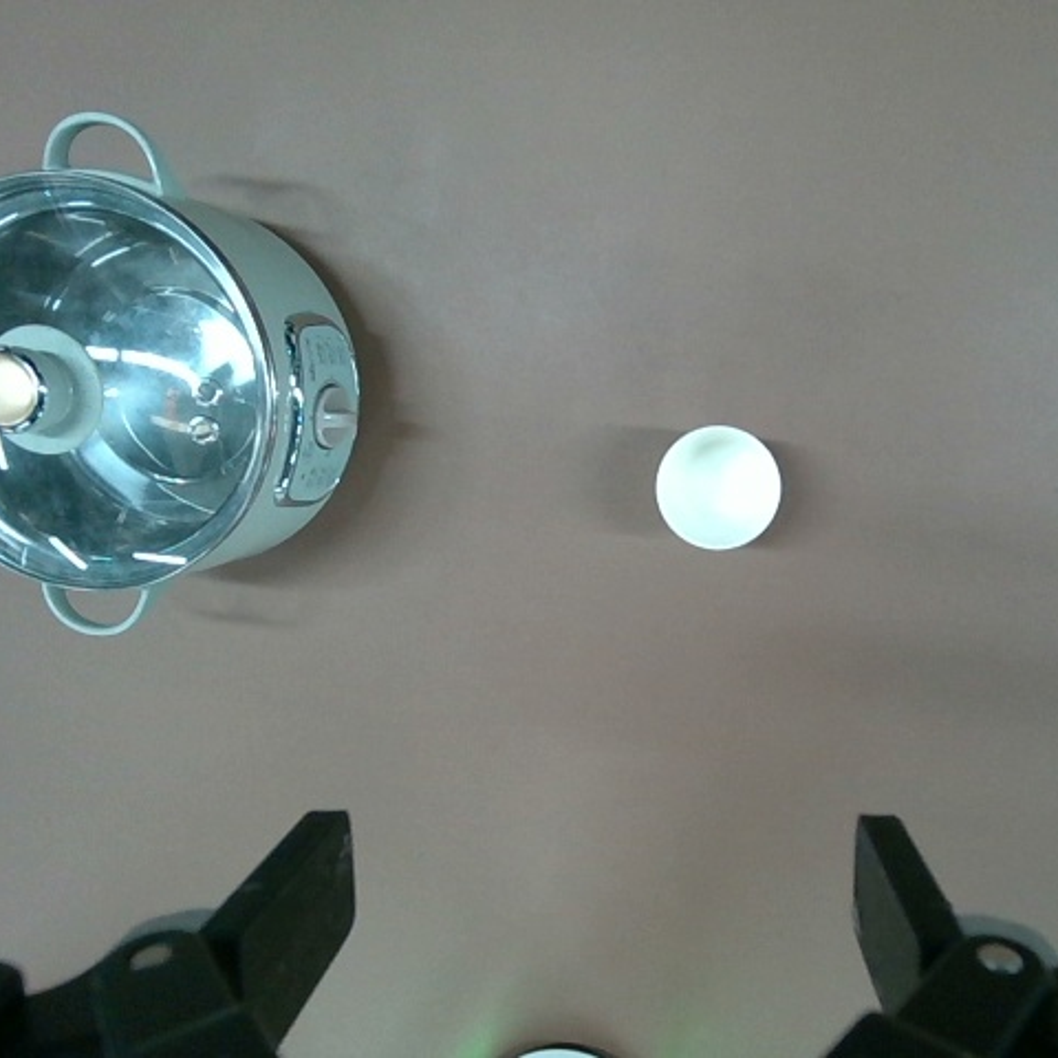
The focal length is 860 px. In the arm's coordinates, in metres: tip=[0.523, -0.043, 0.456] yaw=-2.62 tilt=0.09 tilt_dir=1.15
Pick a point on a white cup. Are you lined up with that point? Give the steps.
White cup: at (717, 483)
Spot straight below the gripper: (688, 535)
Error right in the picture ≈ 0.022 m
Error up in the picture ≈ 0.043 m
Picture right, in the arm's axes = (cos(yaw), sin(yaw)) = (cos(-2.62), sin(-2.62)) = (-0.867, -0.498)
Picture up, in the arm's axes = (-sin(yaw), cos(yaw)) = (0.498, -0.867)
Move = error right * picture right + error up * picture up = 0.022 * (-0.867, -0.498) + 0.043 * (0.498, -0.867) = (0.002, -0.048) m
New position = tip + move = (0.523, -0.043) + (0.002, -0.048) = (0.525, -0.091) m
Length of the move = sqrt(0.002^2 + (-0.048)^2) = 0.048 m
Lined up (within 0.02 m)? 0.048 >= 0.02, so no
